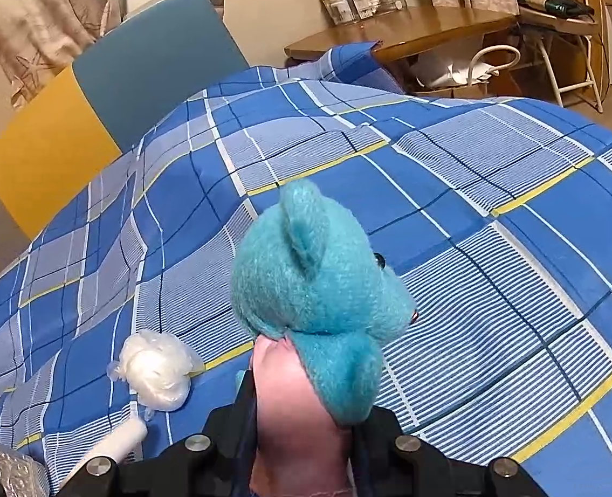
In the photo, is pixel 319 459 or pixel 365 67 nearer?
pixel 319 459

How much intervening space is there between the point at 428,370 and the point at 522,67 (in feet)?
4.91

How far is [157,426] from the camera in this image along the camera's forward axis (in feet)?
0.73

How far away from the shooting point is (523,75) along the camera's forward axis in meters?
1.05

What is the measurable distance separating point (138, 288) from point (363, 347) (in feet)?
1.13

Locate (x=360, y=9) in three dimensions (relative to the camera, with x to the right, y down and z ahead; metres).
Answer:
(0.187, -0.830, 0.909)

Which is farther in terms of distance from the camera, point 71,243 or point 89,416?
point 71,243

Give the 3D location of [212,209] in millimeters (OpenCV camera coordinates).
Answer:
(-105, -45, 364)

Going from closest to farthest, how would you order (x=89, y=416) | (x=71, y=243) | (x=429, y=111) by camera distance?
(x=89, y=416) < (x=429, y=111) < (x=71, y=243)

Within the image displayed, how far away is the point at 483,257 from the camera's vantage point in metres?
0.22

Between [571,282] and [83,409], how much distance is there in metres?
0.46

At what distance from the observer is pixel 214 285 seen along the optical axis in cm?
30.9

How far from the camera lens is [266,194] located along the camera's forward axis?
0.34 meters

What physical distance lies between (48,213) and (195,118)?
535 mm

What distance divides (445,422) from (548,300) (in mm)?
108

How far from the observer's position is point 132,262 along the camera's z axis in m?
0.42

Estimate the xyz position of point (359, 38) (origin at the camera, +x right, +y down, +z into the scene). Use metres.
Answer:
(0.136, -0.547, 0.721)

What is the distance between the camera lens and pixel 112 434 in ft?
0.58

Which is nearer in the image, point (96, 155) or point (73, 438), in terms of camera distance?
point (73, 438)

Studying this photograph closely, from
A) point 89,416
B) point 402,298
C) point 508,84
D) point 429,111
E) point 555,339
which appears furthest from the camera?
point 508,84

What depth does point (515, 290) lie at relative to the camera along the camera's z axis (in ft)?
0.63

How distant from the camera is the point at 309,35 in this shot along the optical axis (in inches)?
39.26

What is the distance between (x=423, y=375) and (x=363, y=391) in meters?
0.12
